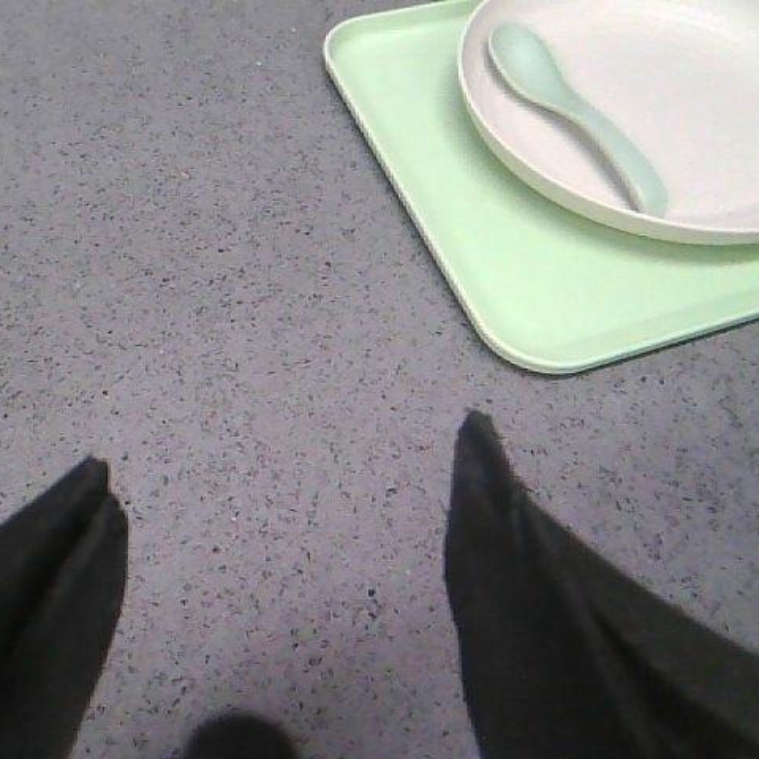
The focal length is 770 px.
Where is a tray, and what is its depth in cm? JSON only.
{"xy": [538, 285], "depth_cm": 36.7}
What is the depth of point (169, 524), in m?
0.296
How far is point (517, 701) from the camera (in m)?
0.092
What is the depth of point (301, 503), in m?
0.303
